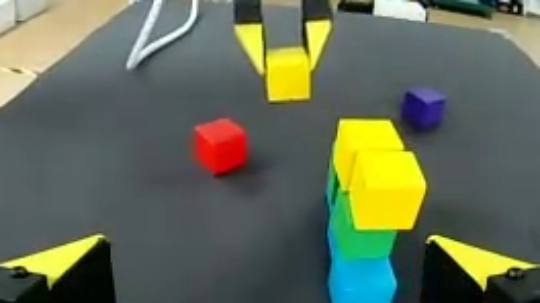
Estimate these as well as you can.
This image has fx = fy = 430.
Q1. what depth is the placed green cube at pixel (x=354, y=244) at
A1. 216 mm

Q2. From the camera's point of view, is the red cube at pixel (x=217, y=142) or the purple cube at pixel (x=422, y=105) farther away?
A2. The purple cube

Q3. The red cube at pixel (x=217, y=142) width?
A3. 40 mm

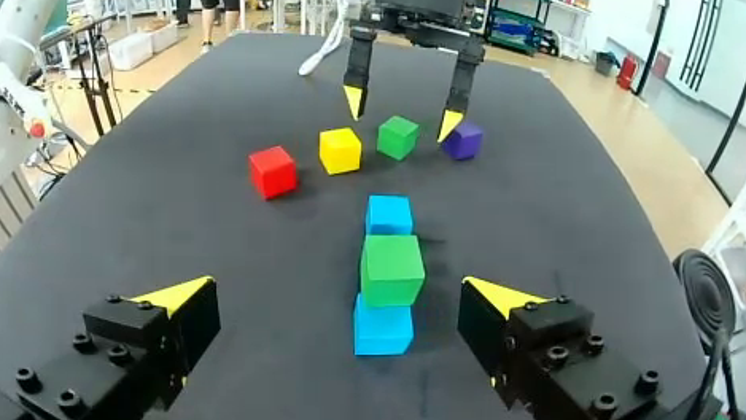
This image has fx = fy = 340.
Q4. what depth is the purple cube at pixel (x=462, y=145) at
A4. 340 mm

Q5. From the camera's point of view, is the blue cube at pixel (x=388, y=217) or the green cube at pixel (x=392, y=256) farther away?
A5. The blue cube

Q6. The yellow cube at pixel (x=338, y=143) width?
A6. 37 mm

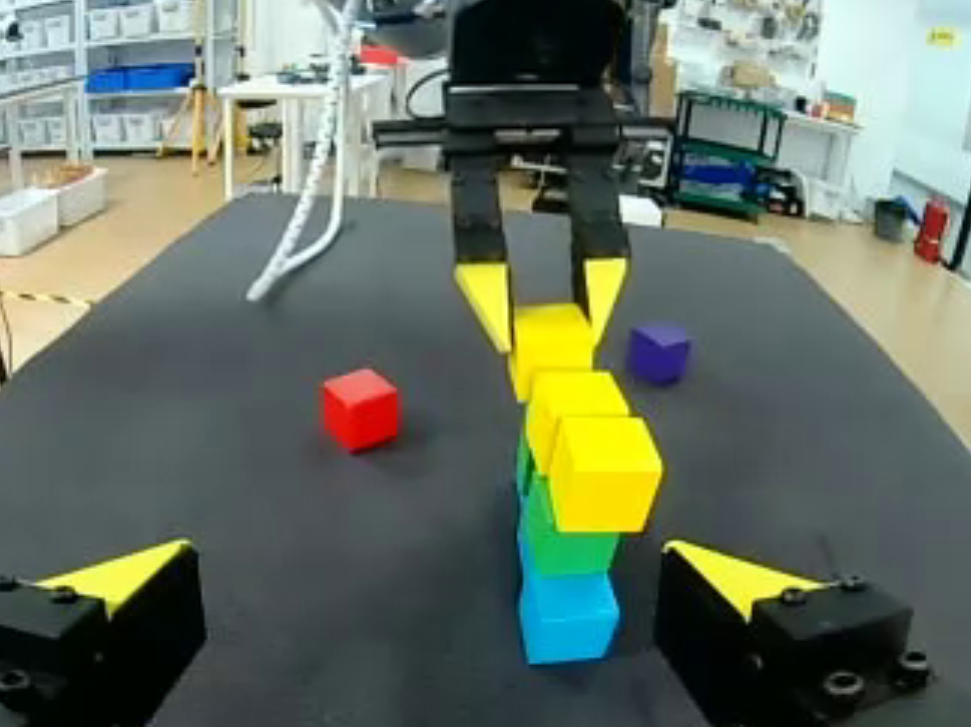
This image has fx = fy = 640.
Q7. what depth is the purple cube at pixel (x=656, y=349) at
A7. 406 mm

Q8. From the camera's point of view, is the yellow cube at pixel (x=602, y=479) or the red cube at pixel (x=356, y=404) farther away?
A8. The red cube

